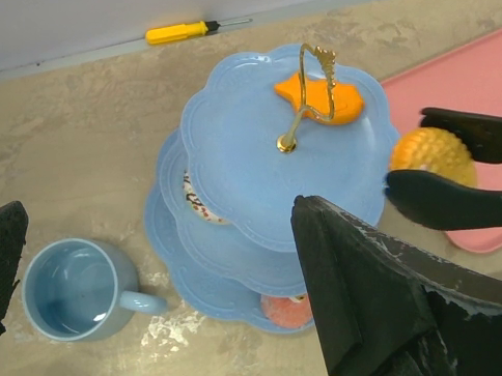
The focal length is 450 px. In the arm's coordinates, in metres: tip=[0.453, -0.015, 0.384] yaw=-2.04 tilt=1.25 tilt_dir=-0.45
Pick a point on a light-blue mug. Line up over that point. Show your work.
Light-blue mug: at (83, 298)
Going straight down, the gripper lands at: (201, 290)
Gap right in the image ~ -0.124 m
Gap up in the image ~ -0.007 m
Image right, in the arm's axes = (cos(yaw), sin(yaw)) = (cos(-2.04), sin(-2.04)) = (-0.452, -0.892)
Image up, in the arm's axes = (-sin(yaw), cos(yaw)) = (0.892, -0.452)
Move = gap right * image right + gap up * image up = -0.124 * (-0.452, -0.892) + (-0.007) * (0.892, -0.452) = (0.050, 0.114) m
Goal = tip + move = (0.453, -0.015) + (0.050, 0.114) = (0.503, 0.099) m
Distance to move = sqrt(0.050**2 + 0.114**2) = 0.124 m
Already lined up (within 0.02 m)? 0.124 >= 0.02, so no
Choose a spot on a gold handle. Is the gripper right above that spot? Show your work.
Gold handle: at (324, 60)
Going straight down, the gripper lands at: (201, 290)
Gap right in the image ~ 0.098 m
Gap up in the image ~ 0.142 m
Image right, in the arm's axes = (cos(yaw), sin(yaw)) = (cos(-2.04), sin(-2.04)) = (-0.452, -0.892)
Image up, in the arm's axes = (-sin(yaw), cos(yaw)) = (0.892, -0.452)
Move = gap right * image right + gap up * image up = 0.098 * (-0.452, -0.892) + 0.142 * (0.892, -0.452) = (0.082, -0.152) m
Goal = tip + move = (0.453, -0.015) + (0.082, -0.152) = (0.535, -0.167) m
Distance to move = sqrt(0.082**2 + (-0.152)**2) = 0.173 m
Lined up (within 0.02 m)? 0.173 >= 0.02, so no
